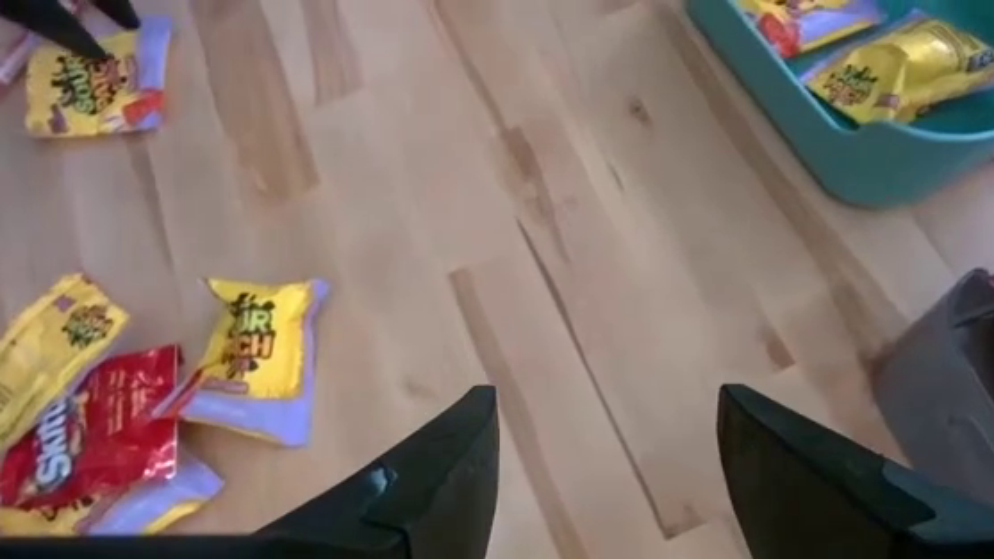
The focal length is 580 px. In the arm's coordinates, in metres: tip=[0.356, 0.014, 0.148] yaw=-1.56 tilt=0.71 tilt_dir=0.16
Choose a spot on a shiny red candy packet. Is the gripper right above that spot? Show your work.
Shiny red candy packet: at (97, 447)
Where the gripper would land: (638, 479)
Gap right in the picture ≈ -0.229 m
Gap up in the picture ≈ 0.011 m
Picture right, in the arm's axes = (cos(yaw), sin(yaw)) = (cos(-1.56), sin(-1.56)) = (0.011, -1.000)
Picture up, in the arm's axes = (-sin(yaw), cos(yaw)) = (1.000, 0.011)
Move = gap right × picture right + gap up × picture up = -0.229 × (0.011, -1.000) + 0.011 × (1.000, 0.011) = (0.008, 0.229) m
New position = tip + move = (0.356, 0.014) + (0.008, 0.229) = (0.364, 0.243) m
Length of the move = √(0.008² + 0.229²) = 0.229 m
Lined up (within 0.02 m)? 0.229 ≥ 0.02, so no
